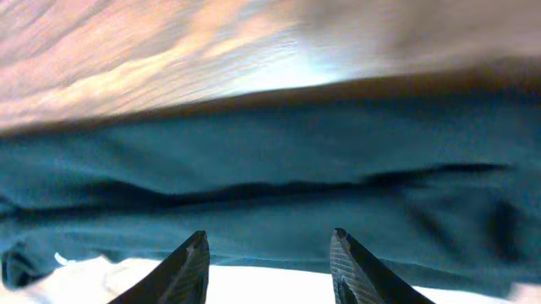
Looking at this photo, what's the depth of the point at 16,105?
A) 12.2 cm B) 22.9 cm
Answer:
B)
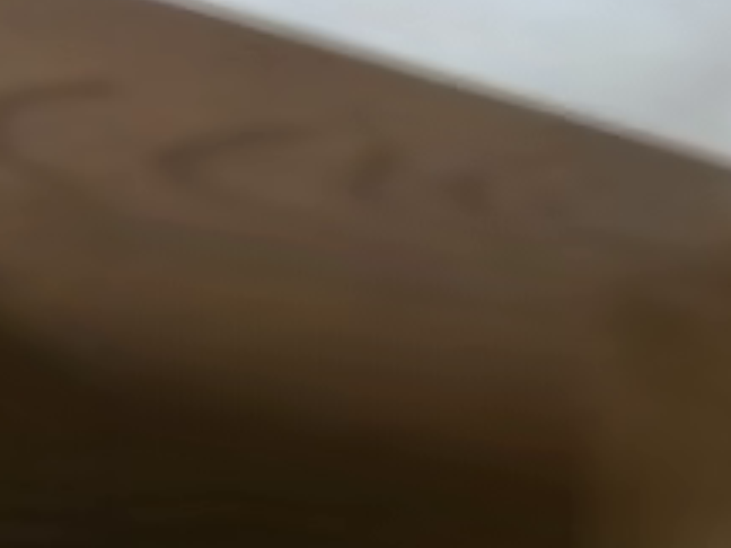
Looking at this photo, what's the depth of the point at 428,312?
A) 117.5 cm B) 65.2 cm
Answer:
B)
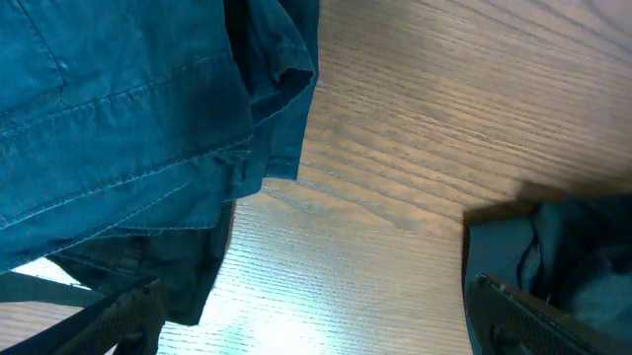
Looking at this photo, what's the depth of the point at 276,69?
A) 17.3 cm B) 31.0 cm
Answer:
A)
